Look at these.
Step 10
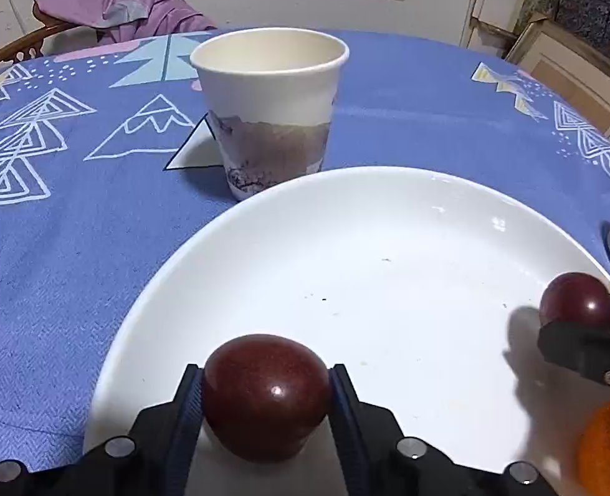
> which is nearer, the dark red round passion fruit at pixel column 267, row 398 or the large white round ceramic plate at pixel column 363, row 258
the dark red round passion fruit
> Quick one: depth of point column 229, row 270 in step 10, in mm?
145 millimeters
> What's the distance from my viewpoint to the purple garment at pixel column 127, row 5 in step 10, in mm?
695 millimeters
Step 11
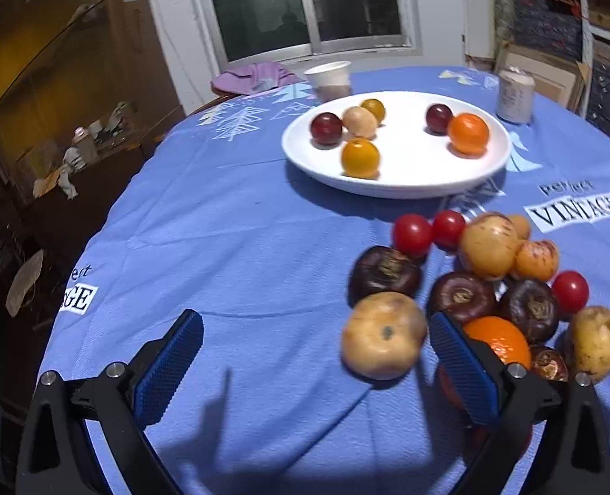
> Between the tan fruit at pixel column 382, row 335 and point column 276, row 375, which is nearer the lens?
the tan fruit at pixel column 382, row 335
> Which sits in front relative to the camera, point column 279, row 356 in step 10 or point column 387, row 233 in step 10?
point column 279, row 356 in step 10
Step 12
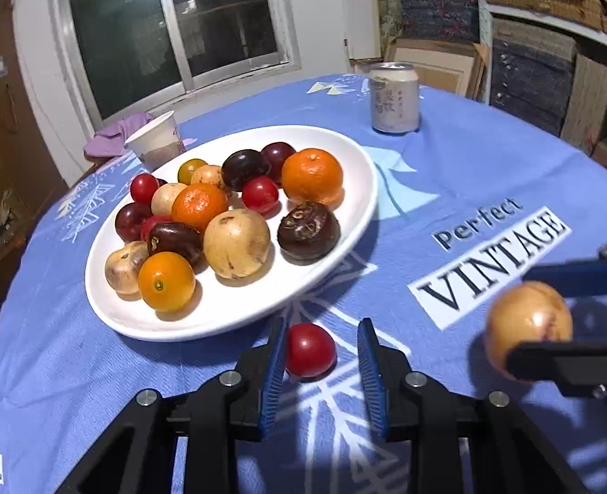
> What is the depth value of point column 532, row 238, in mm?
162 millimeters
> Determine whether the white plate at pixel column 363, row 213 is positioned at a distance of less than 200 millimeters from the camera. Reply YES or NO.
YES
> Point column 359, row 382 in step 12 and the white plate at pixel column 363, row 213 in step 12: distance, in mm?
95 millimeters
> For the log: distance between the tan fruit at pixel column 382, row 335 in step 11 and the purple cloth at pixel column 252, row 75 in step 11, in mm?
1243 millimeters
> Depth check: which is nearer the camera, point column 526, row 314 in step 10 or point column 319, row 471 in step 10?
point column 319, row 471 in step 10
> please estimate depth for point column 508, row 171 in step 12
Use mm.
227 millimeters
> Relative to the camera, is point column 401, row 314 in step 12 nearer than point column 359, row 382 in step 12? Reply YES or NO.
NO
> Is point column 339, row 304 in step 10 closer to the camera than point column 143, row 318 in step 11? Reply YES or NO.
YES
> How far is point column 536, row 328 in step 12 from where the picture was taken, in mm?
72 millimeters
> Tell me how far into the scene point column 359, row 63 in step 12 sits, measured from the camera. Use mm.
1339 millimeters
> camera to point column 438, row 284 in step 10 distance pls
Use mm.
177 millimeters
